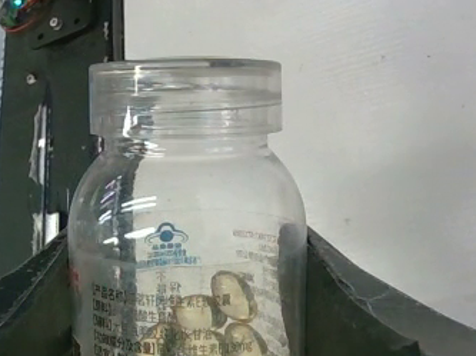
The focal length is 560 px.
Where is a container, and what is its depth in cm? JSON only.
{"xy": [187, 225], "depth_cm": 9.9}
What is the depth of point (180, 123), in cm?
9.9
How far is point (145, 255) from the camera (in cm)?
9.9
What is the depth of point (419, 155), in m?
0.32
